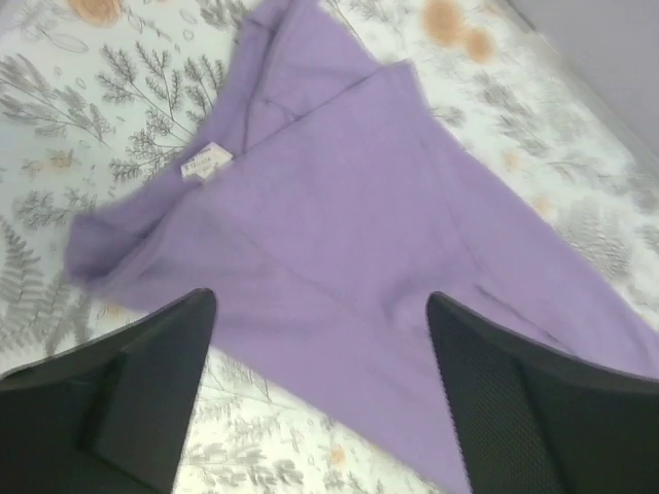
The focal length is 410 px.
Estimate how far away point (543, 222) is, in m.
0.390
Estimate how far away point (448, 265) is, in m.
0.356
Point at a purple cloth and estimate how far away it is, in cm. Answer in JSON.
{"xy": [348, 210], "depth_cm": 31.5}
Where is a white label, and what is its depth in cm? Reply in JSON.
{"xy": [213, 156], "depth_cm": 27.5}
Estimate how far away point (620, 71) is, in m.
0.381
